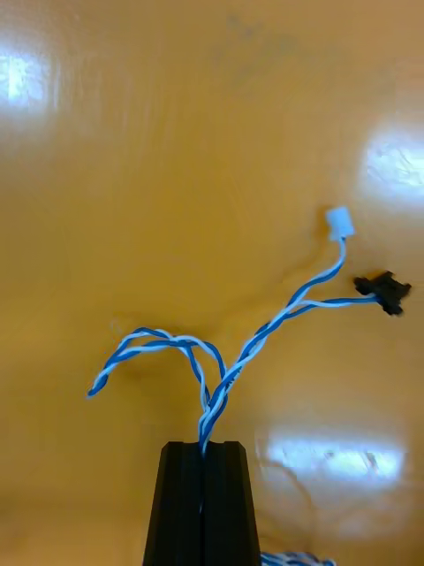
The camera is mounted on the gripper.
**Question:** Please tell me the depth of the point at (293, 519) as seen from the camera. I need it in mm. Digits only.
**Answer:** 135

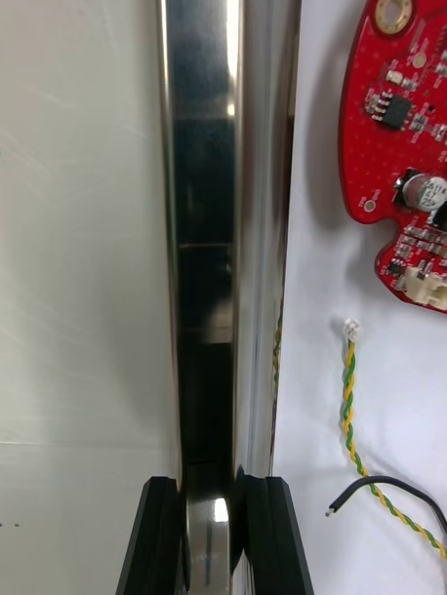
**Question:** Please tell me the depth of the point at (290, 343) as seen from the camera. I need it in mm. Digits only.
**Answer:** 103

